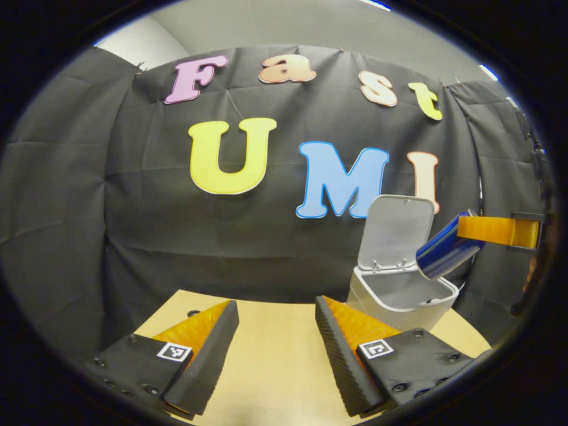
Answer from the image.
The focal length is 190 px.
When you look at this photo, can you tell me which of the two, the white desktop bin at column 399, row 298 or the surface at column 166, row 133, is positioned farther away from the camera that took it?
The surface at column 166, row 133.

Distance of the surface at column 356, row 206 from the lens?
735 mm.

Along the viewing direction, how far away is the surface at column 207, row 251?
725 mm.

